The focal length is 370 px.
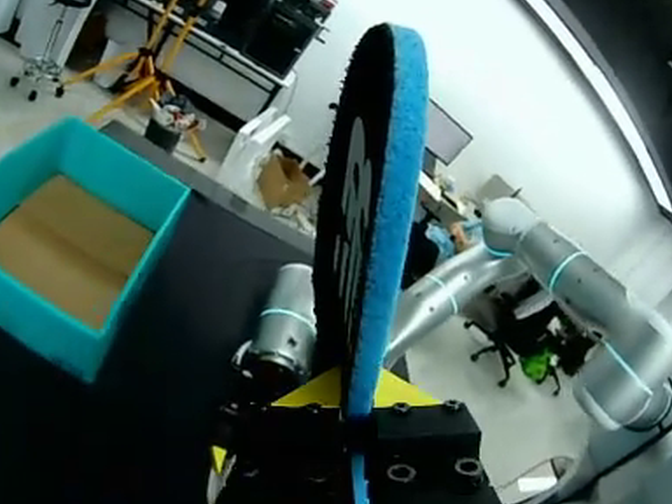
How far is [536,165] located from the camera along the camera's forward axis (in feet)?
10.46

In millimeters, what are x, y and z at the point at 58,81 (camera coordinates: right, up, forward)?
(-1947, 1116, 1812)

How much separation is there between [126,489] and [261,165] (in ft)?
8.10

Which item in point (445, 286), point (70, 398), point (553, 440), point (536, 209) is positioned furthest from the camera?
point (536, 209)

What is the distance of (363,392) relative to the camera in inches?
3.54

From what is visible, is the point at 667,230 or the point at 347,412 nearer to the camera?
the point at 347,412

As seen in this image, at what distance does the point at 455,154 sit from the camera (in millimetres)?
3075

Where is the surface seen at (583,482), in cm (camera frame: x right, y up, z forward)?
(54.1, -53.6, 57.3)

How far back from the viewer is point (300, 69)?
2702 mm

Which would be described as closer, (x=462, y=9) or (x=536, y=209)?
(x=462, y=9)

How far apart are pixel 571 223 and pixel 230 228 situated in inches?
156.20

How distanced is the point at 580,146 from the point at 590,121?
0.940 ft

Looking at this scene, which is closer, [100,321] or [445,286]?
[100,321]

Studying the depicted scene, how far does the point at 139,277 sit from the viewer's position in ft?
1.56

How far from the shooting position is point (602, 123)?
2.89 m

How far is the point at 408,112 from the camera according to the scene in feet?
0.23

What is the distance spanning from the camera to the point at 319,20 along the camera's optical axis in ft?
7.13

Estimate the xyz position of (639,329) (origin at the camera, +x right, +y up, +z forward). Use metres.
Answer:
(0.415, -0.118, 0.376)

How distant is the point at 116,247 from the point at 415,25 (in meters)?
2.80

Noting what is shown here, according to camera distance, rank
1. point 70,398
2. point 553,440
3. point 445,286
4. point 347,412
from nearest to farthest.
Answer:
point 347,412 → point 70,398 → point 445,286 → point 553,440

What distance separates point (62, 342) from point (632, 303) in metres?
0.78

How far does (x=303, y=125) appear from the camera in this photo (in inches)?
117.59

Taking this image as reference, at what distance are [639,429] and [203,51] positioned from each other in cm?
339.7
